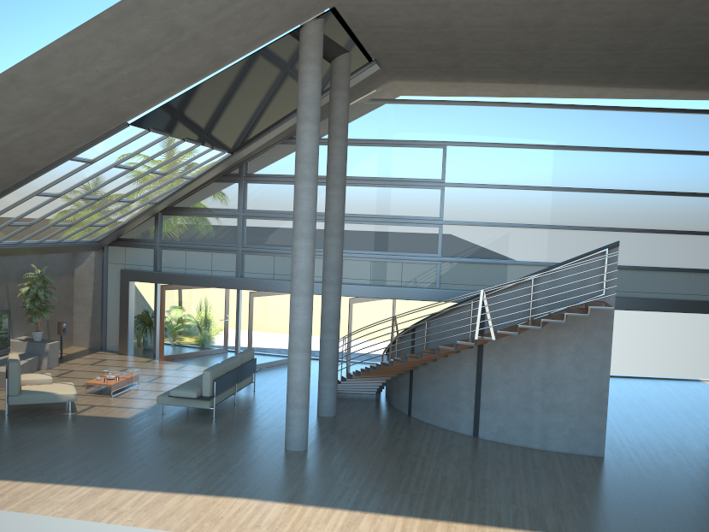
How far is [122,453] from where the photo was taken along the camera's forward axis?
38.7 feet

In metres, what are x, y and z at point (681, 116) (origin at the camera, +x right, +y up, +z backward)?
(7.63, 3.48, -17.86)

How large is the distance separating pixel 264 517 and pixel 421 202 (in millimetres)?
10218

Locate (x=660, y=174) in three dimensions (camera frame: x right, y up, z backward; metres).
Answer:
(7.19, 2.16, -17.93)

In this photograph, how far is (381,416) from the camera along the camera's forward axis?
14.8 m

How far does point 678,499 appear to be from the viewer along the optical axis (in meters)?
10.8

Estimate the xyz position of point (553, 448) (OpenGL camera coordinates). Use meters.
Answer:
(3.40, -3.12, -12.93)

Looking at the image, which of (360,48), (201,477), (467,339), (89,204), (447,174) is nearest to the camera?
(201,477)

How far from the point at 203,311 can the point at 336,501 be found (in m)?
11.1

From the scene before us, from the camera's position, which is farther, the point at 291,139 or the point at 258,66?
the point at 291,139

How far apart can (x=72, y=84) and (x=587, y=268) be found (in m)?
8.43

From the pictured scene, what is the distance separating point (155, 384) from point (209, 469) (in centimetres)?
599

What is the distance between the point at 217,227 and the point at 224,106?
575cm

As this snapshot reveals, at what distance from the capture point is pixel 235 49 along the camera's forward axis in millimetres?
11718

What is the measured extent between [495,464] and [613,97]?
1082cm

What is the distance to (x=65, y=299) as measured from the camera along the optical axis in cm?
2054

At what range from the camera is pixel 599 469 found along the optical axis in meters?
12.1

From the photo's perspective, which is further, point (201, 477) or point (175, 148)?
point (175, 148)

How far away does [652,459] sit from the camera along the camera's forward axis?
41.8 feet

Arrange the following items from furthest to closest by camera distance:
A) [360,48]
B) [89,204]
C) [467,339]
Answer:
1. [89,204]
2. [360,48]
3. [467,339]

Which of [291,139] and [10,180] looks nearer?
[10,180]

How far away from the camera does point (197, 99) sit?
1295 centimetres

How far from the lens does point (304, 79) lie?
12.0 meters
